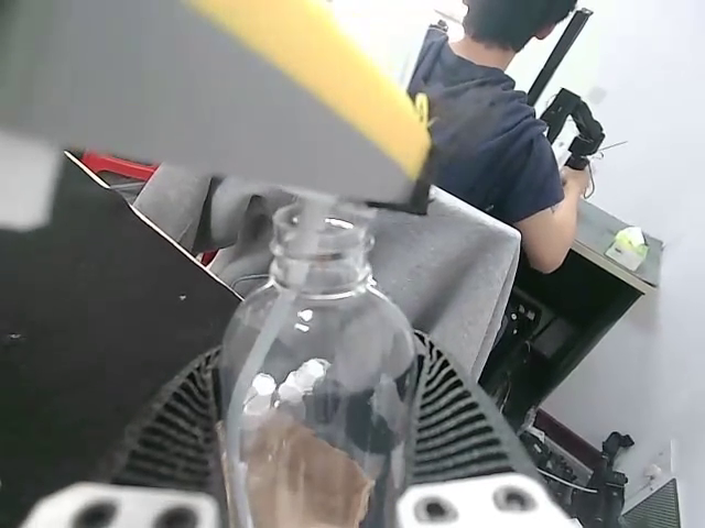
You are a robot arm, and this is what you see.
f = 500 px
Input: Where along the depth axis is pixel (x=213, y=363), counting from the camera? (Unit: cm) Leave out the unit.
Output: 11.4
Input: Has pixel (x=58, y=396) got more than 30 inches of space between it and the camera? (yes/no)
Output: no
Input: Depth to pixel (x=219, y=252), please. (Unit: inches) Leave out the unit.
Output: 36.3
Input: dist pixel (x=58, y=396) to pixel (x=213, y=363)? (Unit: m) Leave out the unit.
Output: 0.377
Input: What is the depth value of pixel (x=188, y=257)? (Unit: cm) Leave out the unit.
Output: 62.7
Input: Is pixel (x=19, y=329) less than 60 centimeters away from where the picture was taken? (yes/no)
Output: yes
